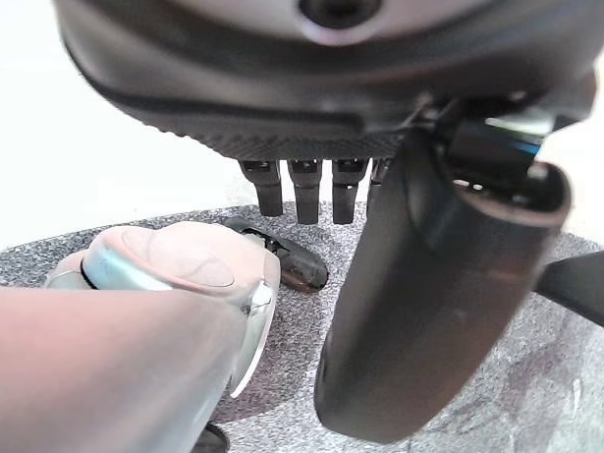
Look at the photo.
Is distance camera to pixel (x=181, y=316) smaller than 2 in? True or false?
False.
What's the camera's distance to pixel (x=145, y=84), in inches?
2.2 in.
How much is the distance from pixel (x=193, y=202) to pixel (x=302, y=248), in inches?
7.2 in.
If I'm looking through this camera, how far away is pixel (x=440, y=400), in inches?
3.1 in.
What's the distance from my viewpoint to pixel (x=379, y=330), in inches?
2.8 in.
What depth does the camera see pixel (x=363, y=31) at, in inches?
1.9 in.
